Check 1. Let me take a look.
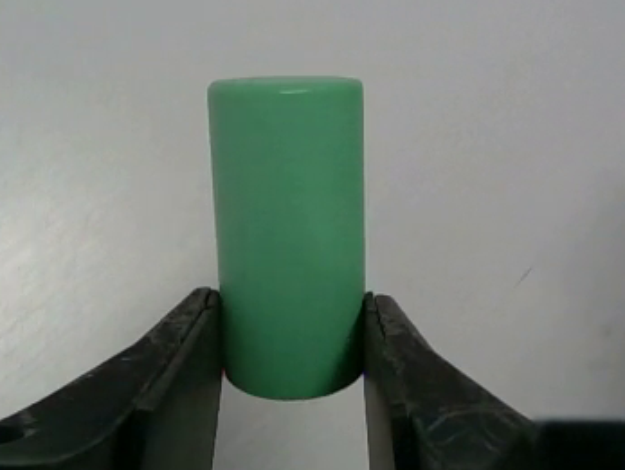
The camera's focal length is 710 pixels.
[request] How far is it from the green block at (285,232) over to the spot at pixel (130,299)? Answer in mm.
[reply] 139
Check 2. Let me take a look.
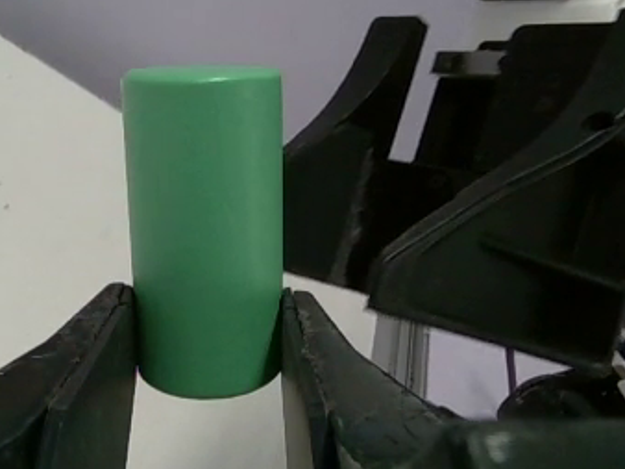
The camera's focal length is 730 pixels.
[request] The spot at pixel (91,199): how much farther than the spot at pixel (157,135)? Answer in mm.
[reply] 422
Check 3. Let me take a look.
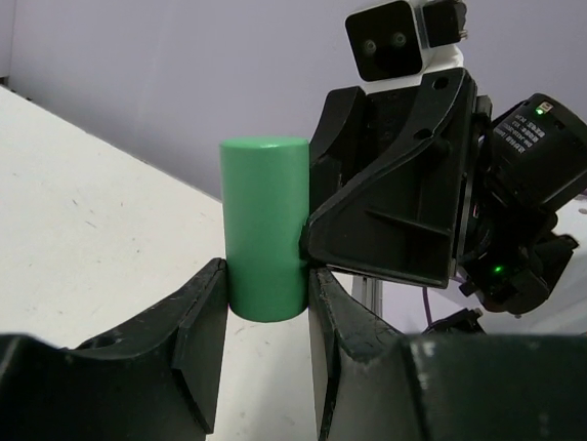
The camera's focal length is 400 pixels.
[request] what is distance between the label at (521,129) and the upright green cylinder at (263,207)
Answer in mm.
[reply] 198
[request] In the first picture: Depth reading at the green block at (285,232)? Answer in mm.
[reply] 124
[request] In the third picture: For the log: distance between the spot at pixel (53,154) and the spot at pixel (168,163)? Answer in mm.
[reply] 196
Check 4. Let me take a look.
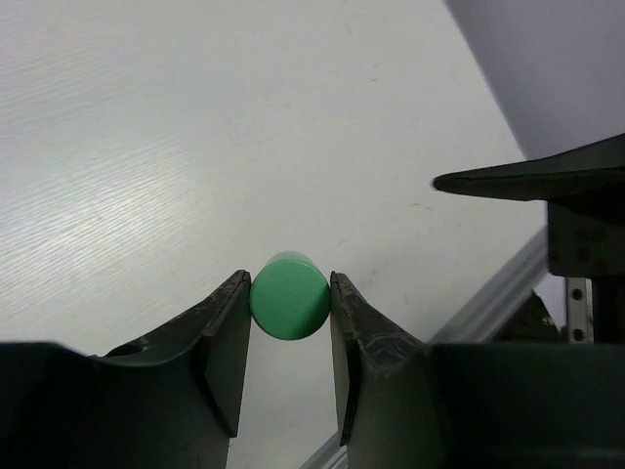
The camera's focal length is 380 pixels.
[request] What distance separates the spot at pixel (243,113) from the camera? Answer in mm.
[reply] 389
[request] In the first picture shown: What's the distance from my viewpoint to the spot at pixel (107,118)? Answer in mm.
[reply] 258
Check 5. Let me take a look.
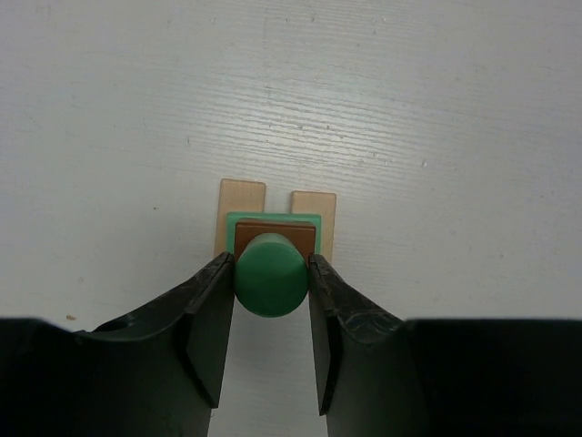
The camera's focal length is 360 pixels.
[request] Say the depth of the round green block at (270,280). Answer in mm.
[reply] 137
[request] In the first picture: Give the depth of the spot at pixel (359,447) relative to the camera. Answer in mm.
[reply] 268
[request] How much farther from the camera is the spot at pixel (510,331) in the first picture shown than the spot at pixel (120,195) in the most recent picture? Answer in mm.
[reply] 56
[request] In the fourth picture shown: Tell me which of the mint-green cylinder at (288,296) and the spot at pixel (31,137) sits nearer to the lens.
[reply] mint-green cylinder at (288,296)
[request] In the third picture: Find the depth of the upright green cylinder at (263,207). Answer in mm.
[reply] 125
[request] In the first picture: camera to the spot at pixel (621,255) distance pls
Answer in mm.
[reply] 342
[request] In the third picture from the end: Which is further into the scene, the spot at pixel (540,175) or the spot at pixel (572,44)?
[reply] spot at pixel (572,44)
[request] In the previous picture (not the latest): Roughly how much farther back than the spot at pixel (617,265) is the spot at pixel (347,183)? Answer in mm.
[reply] 260
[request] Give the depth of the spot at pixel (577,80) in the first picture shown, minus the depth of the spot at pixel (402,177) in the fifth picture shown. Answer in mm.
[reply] 100
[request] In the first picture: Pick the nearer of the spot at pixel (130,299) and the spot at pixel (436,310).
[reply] spot at pixel (130,299)
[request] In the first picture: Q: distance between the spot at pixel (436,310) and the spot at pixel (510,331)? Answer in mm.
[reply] 38
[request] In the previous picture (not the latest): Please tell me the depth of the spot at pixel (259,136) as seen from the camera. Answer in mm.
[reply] 393
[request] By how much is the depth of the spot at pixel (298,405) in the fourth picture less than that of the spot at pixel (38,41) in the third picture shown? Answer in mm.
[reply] 299
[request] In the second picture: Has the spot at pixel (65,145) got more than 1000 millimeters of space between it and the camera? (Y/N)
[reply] N
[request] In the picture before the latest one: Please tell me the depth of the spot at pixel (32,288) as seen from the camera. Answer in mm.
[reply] 294
